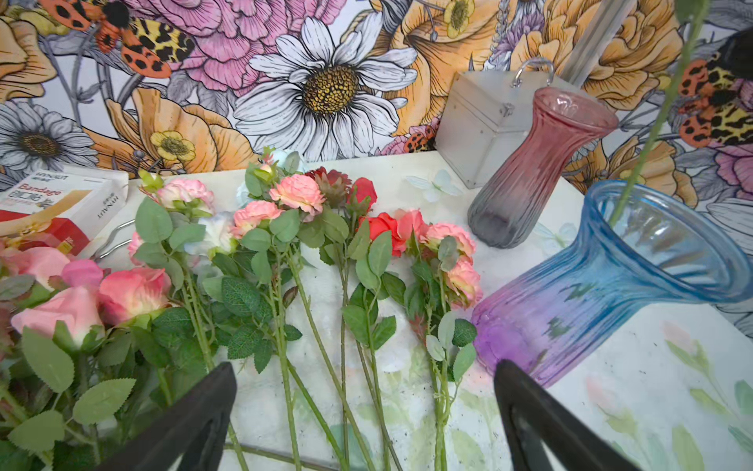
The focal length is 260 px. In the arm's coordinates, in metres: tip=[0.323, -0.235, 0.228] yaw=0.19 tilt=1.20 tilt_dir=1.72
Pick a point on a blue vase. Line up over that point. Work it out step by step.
Blue vase: at (610, 285)
Spot straight below the gripper: (342, 442)
Gap right in the picture ≈ 0.181 m
Gap up in the picture ≈ 0.072 m
Picture right, in the arm's axes = (cos(yaw), sin(yaw)) = (cos(0.19), sin(0.19)) = (0.982, 0.189)
Picture up, in the arm's axes = (-sin(yaw), cos(yaw)) = (-0.189, 0.982)
Move = gap right · picture right + gap up · picture up = 0.181 · (0.982, 0.189) + 0.072 · (-0.189, 0.982) = (0.164, 0.105) m
New position = tip + move = (0.323, -0.235) + (0.164, 0.105) = (0.487, -0.130) m
Length of the move = √(0.164² + 0.105²) = 0.195 m
Already lined up (within 0.02 m)? 0.195 ≥ 0.02, so no
